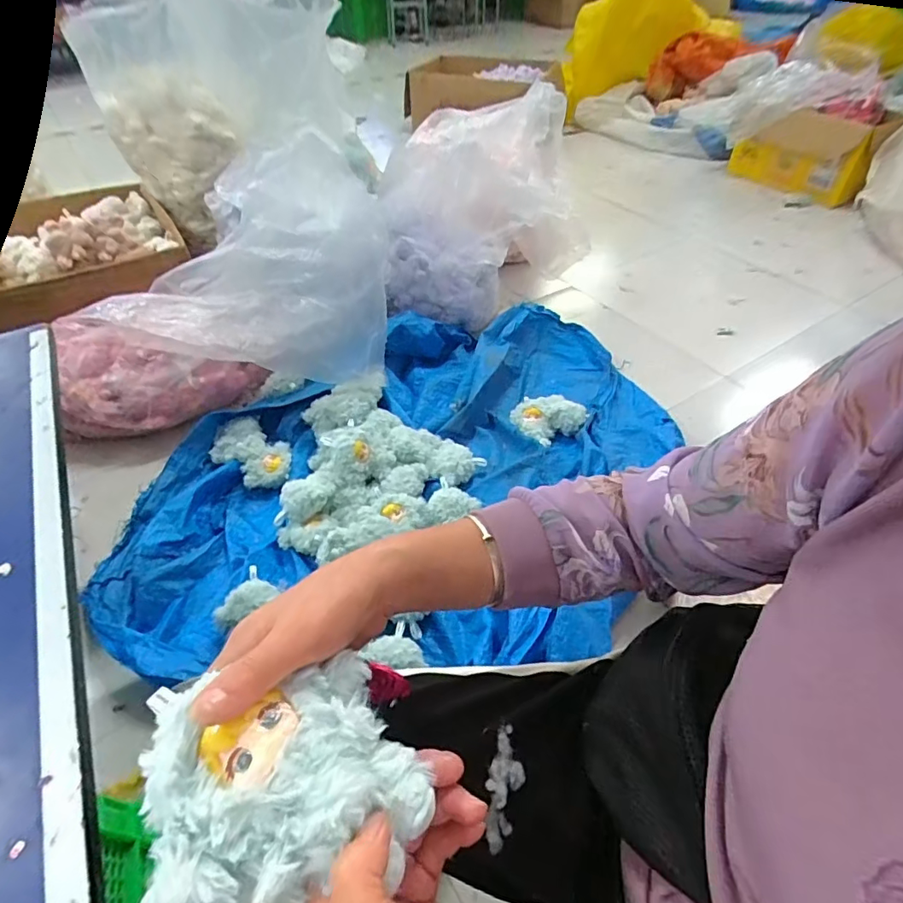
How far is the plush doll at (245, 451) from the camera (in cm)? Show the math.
Opposite edges: (220, 430), (287, 479)
Actual size ≈ 18.9 cm
Size in the image = √((287 - 220)² + (479 - 430)²) = 83 px
Focal length ≈ 510 px
Distance from the camera = focal length · actual size / size in the image = 510 · 18.9 / 83 = 116.1 cm
